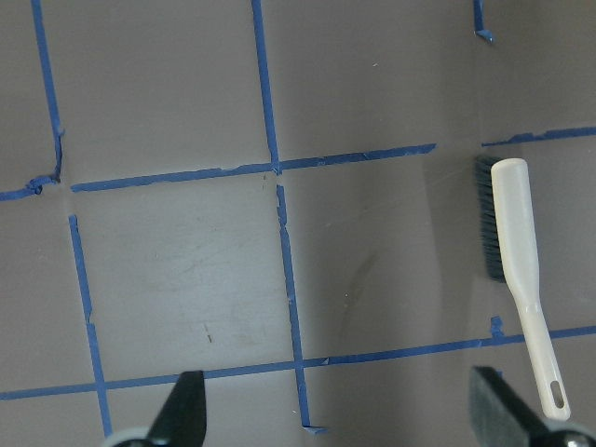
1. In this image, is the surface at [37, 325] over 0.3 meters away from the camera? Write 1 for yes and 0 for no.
1
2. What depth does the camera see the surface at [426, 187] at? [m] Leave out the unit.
0.500
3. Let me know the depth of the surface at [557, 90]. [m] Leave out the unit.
0.490
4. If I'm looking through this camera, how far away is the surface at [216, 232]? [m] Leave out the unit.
0.502
